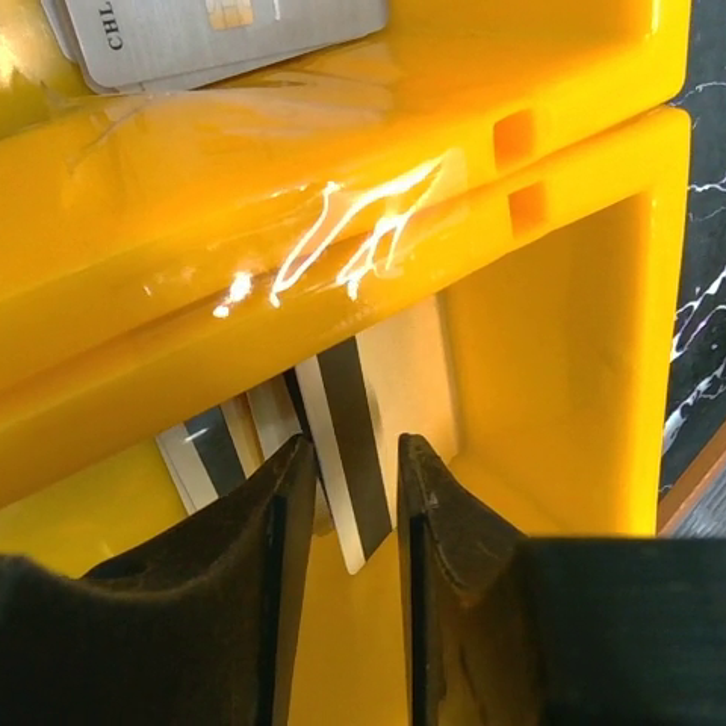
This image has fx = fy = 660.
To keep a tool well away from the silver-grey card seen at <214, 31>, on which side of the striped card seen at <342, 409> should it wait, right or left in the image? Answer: Right
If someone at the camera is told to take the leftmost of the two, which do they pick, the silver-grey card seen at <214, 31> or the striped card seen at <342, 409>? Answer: The silver-grey card
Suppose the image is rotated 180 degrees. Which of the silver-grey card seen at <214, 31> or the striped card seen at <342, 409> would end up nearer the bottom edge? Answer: The silver-grey card
